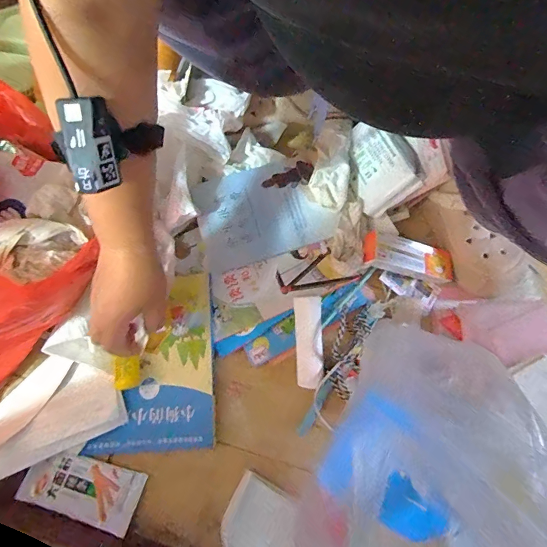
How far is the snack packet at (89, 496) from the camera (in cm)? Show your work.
Edge pixels: (30, 468), (137, 508)
Real span ~ 13.7 cm
Apparent span = sqrt((137 - 30)**2 + (508 - 468)**2) = 114 px
Focal length ~ 390 px
Distance = focal length * real span / apparent span = 390 * 13.7 / 114 = 46.9 cm
